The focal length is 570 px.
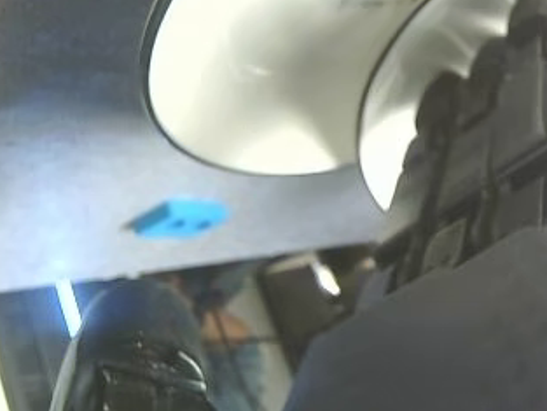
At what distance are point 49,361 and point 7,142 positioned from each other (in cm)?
40.9

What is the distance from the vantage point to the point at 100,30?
15.2 centimetres

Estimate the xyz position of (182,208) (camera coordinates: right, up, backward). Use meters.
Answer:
(-0.042, -0.001, -0.293)

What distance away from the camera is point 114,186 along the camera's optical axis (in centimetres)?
24.9

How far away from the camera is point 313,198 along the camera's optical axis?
377 mm

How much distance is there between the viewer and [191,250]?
39.0 cm

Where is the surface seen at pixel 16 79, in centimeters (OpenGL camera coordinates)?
(-6.4, 3.2, -16.3)

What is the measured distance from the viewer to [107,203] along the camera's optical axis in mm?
264

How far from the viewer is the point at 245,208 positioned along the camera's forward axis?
34.5 cm

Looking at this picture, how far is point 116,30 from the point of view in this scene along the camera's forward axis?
154 mm

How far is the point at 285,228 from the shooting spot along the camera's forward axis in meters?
0.430

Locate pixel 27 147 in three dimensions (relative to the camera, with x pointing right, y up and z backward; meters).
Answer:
(-0.074, 0.018, -0.199)

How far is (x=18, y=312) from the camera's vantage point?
0.562 metres
